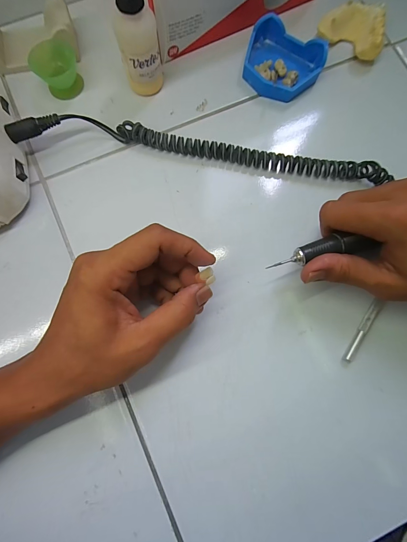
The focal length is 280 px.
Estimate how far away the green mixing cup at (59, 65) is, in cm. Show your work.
Opposite edges: (36, 44), (80, 93)
True size ≈ 6.6 cm
Apparent size = √((80 - 36)² + (93 - 44)²) = 66 px
Depth = focal length × true size / apparent size = 280 × 6.6 / 66 = 28.0 cm
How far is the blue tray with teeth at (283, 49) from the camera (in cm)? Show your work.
Opposite edges: (249, 41), (318, 77)
True size ≈ 8.0 cm
Apparent size = √((318 - 249)² + (77 - 41)²) = 78 px
Depth = focal length × true size / apparent size = 280 × 8.0 / 78 = 28.7 cm
